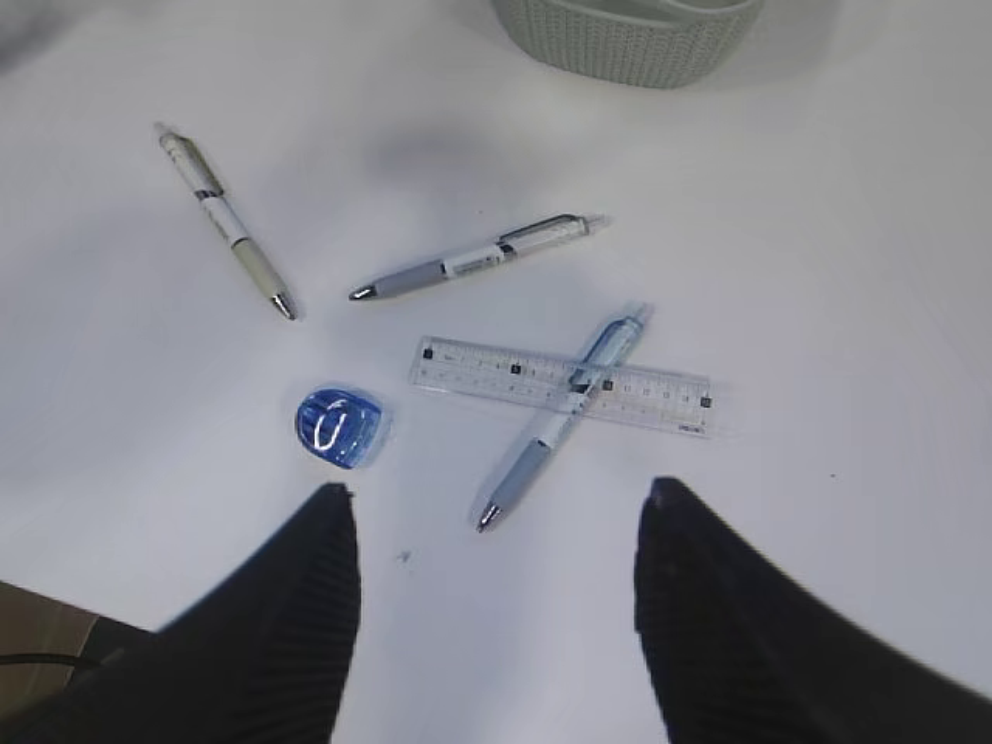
Figure out the distance from the fingertips to the blue pencil sharpener at <343, 427>. -> 0.283 meters
In this image, how far are the gripper's fingertips from the grey pen at <180, 148>? -> 0.397 meters
Quick one: lateral offset from the jaws to the ruler at <670, 402>? -> 0.097 meters right
How far away along the pointing direction is the ruler at <670, 402> from the gripper fingertips? -> 0.245 meters
